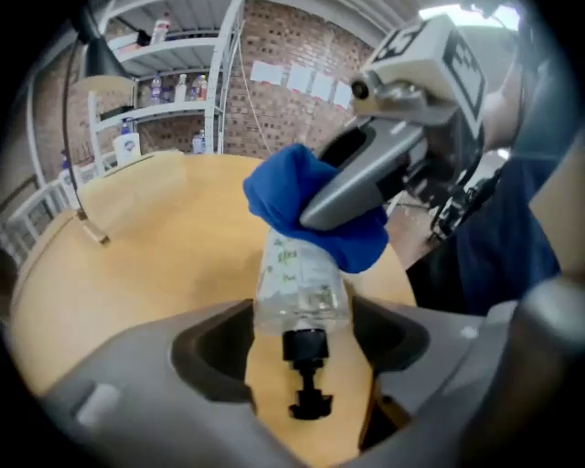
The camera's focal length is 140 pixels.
Is the point at (412,147) in front of the point at (246,116), as seen from the camera?
Yes.
distance from camera to the point at (323,166)? Tell me briefly.
The depth of the point at (323,166) is 9.0 centimeters.
Which is farther out, the point at (228,325) or the point at (409,246)? Use a full sentence.
In terms of distance to the camera, between the point at (228,325) and the point at (409,246) the larger belongs to the point at (409,246).
Measure how far the point at (323,166) and the point at (188,290) are from each other. Use a full sentence.
The actual distance between the point at (323,166) and the point at (188,290) is close to 17.1 centimeters.
What is the depth value of the point at (188,290)? Use a full sentence.
Seen from the camera, the point at (188,290) lies at a depth of 11.5 centimeters.
Find the distance between the point at (279,171) and the point at (246,116). Use a full sentence.
Measured in 3D, the distance from the point at (279,171) to the point at (246,116) is 153.6 centimeters.
I'd like to know the distance between the point at (409,246) and the point at (412,147). Use a full sentence.
Between the point at (409,246) and the point at (412,147), the distance is 223.5 centimeters.
Depth to the point at (279,171), please. Use a full sentence.
In this image, the depth of the point at (279,171) is roughly 8.2 centimeters.
